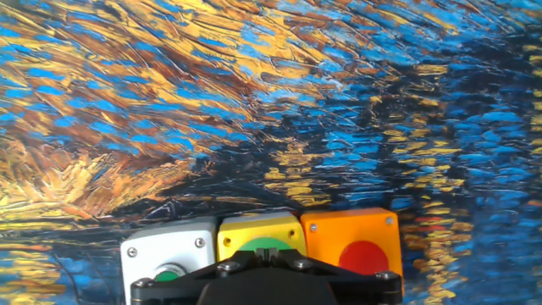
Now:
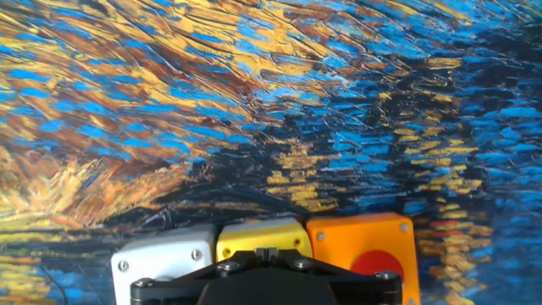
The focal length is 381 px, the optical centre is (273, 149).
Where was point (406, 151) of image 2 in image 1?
[395, 150]
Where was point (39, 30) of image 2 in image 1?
[55, 31]
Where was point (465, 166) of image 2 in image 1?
[449, 166]
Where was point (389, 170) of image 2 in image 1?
[378, 168]
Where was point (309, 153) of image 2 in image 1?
[304, 151]
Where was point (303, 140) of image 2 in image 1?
[299, 139]
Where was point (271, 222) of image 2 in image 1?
[268, 215]
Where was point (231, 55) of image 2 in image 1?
[234, 59]
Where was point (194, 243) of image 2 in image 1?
[197, 232]
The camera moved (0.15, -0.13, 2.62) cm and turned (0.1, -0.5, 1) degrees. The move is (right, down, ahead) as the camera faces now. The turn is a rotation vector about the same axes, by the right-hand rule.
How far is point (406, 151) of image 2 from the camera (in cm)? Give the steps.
Match in image 1: (395, 150)
Lens distortion: small
Without the rotation = (395, 150) rotated by (-0.1, 0.5, -1) degrees = (399, 149)
Disparity in x = 399 − 406 = -7 px, too small to triangulate
Depth ≈ 35.8 cm
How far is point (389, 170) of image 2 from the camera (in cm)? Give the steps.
Match in image 1: (378, 168)
Lens distortion: small
Without the rotation = (378, 168) rotated by (-0.1, 0.5, -1) degrees = (382, 167)
Disparity in x = 382 − 389 = -7 px, too small to triangulate
Depth ≈ 35.6 cm
